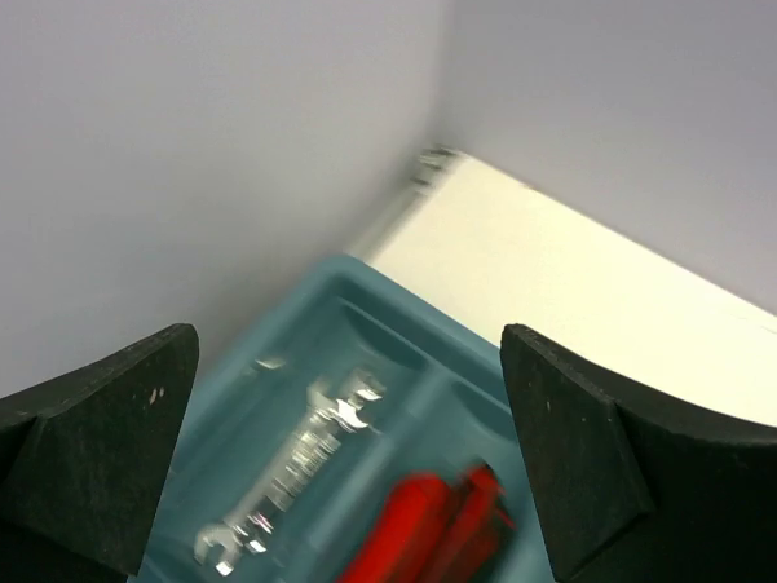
<question>The pliers at <435, 531>: how far in front of the fingers, along the direction the hand points, in millimetres?</question>
<answer>9 millimeters.</answer>
<question>Which side would I find the pliers at <435, 531> on relative to my fingers, left or right?</question>
<answer>Right.</answer>
